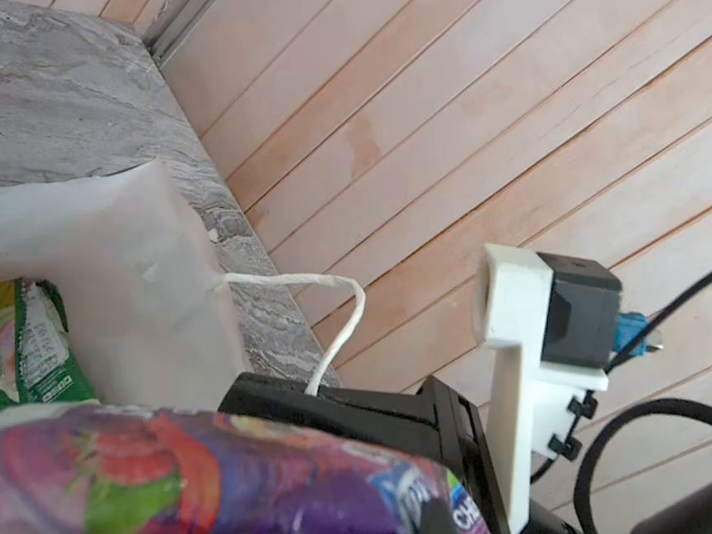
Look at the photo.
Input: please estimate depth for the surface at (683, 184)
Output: 57.8 cm
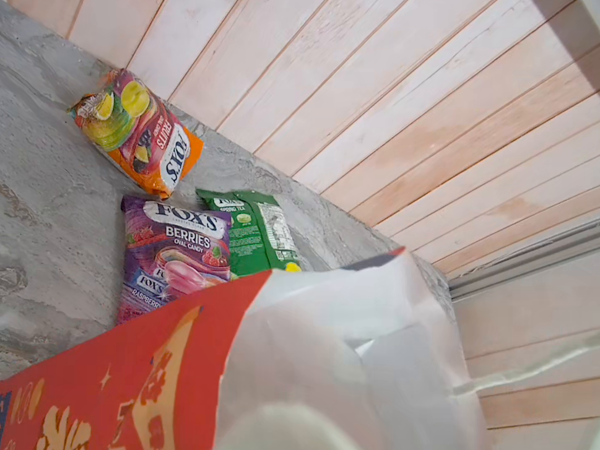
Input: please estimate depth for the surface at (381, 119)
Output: 62.5 cm
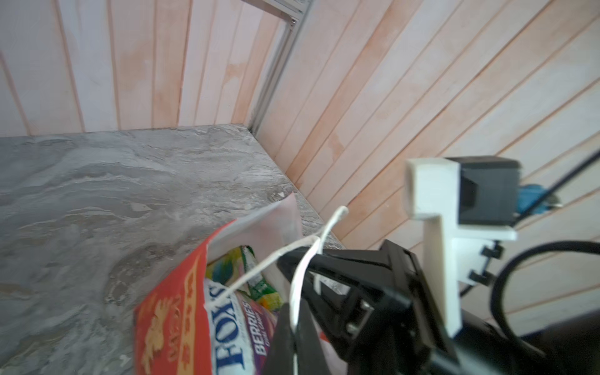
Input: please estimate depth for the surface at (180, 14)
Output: 44.0 cm
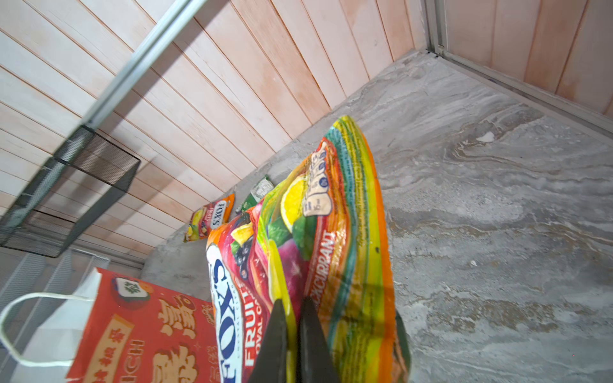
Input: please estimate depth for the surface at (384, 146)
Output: 44.7 cm
